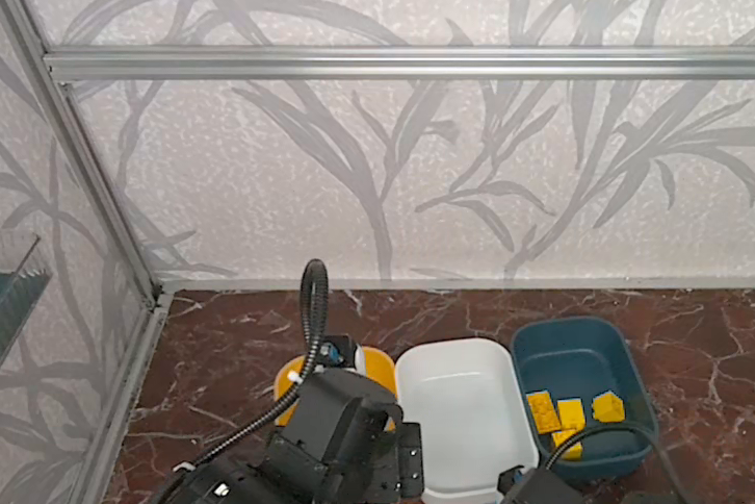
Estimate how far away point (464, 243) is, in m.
1.21
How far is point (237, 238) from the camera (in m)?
1.20
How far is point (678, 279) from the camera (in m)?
1.27
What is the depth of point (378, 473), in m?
0.66
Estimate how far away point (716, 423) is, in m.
1.07
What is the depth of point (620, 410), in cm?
106.5
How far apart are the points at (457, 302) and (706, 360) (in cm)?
39.2
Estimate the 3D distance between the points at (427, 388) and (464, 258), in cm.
26.2
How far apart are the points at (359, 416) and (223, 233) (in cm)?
76.4
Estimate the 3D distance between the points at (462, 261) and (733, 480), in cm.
53.0
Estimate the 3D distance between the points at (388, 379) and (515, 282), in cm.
32.3
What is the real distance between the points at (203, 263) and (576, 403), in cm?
64.7
